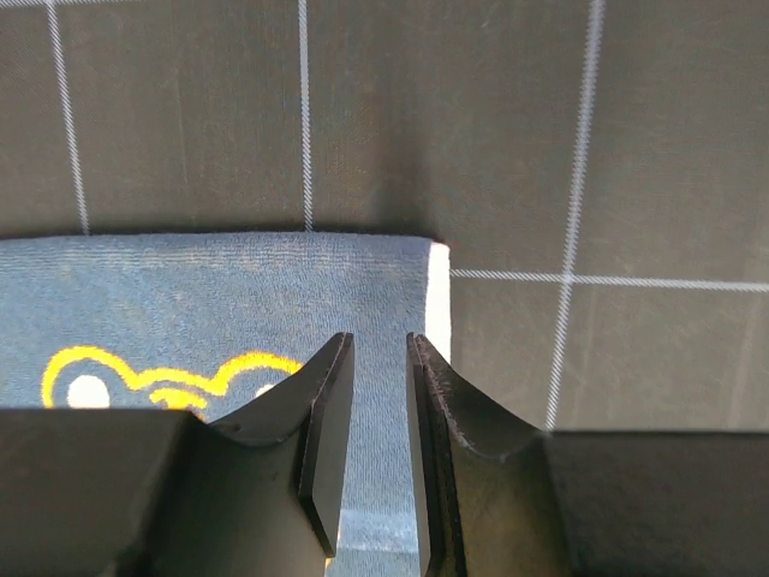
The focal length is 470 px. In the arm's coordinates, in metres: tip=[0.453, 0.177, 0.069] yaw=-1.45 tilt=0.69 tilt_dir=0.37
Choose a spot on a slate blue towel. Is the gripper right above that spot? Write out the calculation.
Slate blue towel: pixel (100, 309)
Spot straight below the gripper: (399, 311)
Error right in the picture ≈ -0.140 m
Error up in the picture ≈ -0.007 m
Picture right, in the arm's axes = (cos(yaw), sin(yaw)) = (cos(-1.45), sin(-1.45)) = (0.121, -0.993)
Picture up, in the arm's axes = (-sin(yaw), cos(yaw)) = (0.993, 0.121)
Move = error right * picture right + error up * picture up = -0.140 * (0.121, -0.993) + (-0.007) * (0.993, 0.121) = (-0.024, 0.138) m
New position = tip + move = (0.453, 0.177) + (-0.024, 0.138) = (0.429, 0.315) m
Length of the move = sqrt((-0.024)^2 + 0.138^2) = 0.140 m
Lined up (within 0.02 m)? 0.140 >= 0.02, so no
